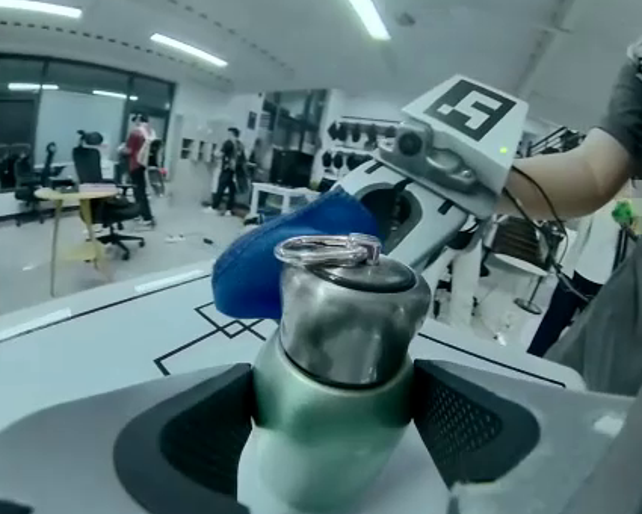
Tell me the distance between the camera and the pale green drink container seen at 337,389. Answer in millimetres.
about 65 mm
Find the depth of the spot at 455,92. Answer in millimetres.
about 133 mm
How far off is the spot at 166,356 from whoever took this picture in millimetres?
about 182 mm
Need depth of the spot at 413,315 from the camera. Answer in millimetres.
about 64 mm
